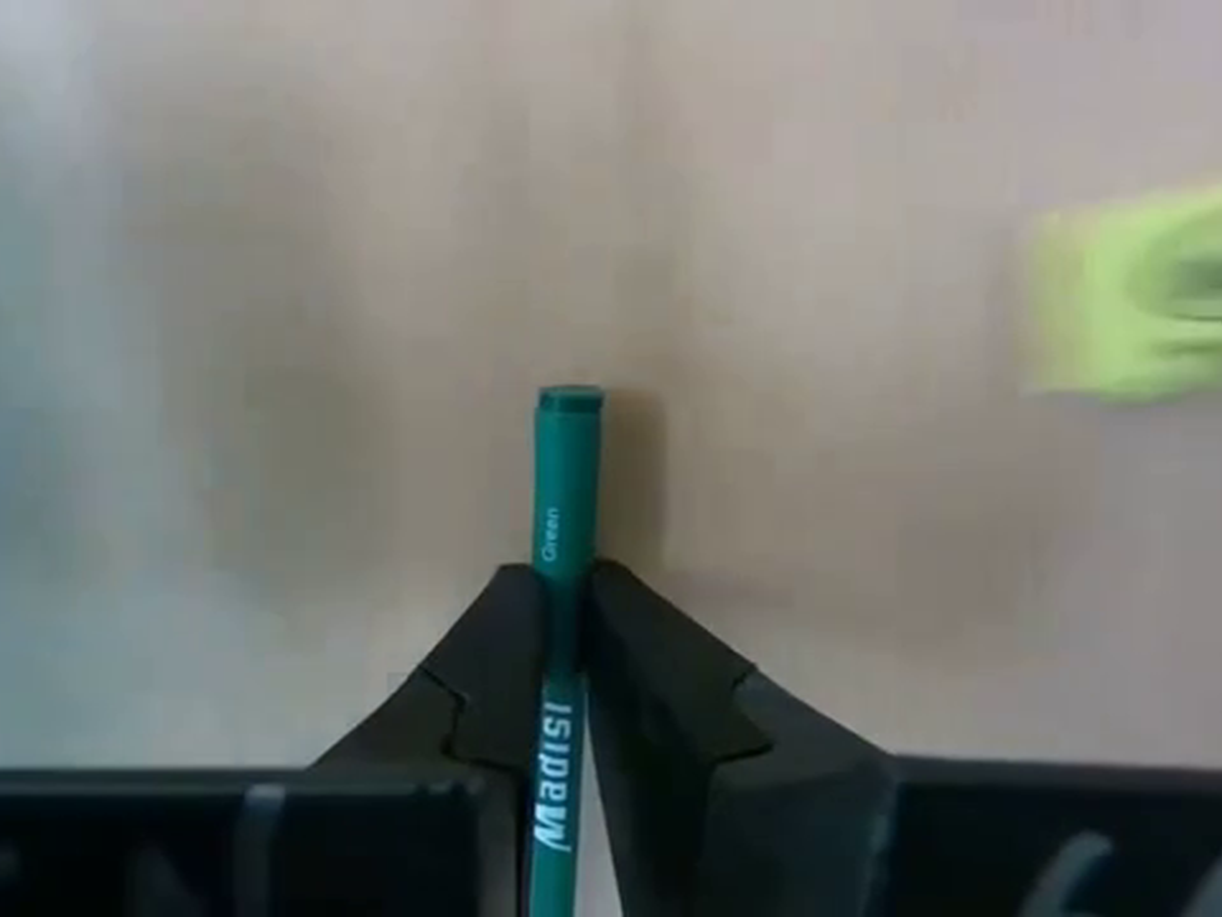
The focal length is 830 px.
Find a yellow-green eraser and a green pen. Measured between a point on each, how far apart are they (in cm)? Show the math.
Yellow-green eraser: pixel (1164, 268), depth ≈ 9.5 cm
Green pen: pixel (571, 403), depth ≈ 9.7 cm
Offset across the image ≈ 7.1 cm
Depth offset = 9.7 − 9.5 = 0.2 cm
Distance = √(offset across the image² + depth offset²) = √(7.1² + 0.2²) = 7.1 cm
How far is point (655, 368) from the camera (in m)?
0.104
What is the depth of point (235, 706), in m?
0.122
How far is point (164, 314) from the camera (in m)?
0.108
